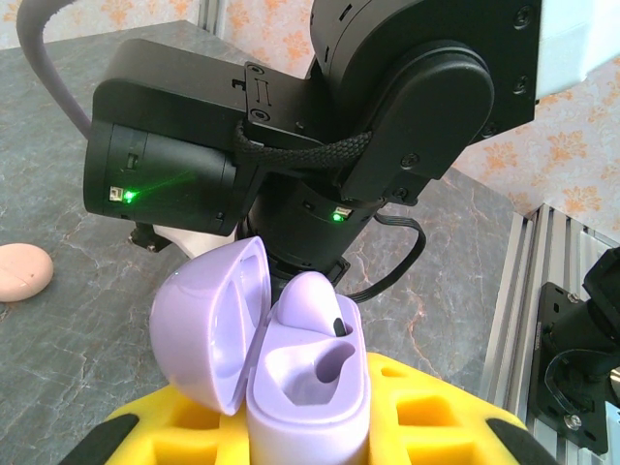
Estimate, in the real 3D scene, the distance from the surface at (28, 325) to the lavender charging case at (310, 388). Report lengths in millimeters. Answer: 294
How far from the camera would you say the surface at (103, 68) is, in millimeters? Answer: 540
Estimate the true distance between the surface at (103, 68) and the surface at (552, 32). Report lengths in millimeters. Answer: 585
Which is at a greater distance from the camera, the surface at (597, 380) or the lavender charging case at (310, 388)? Answer: surface at (597, 380)
Work out which of the surface at (552, 32) and the surface at (174, 415) is closer to the camera. Answer: surface at (174, 415)
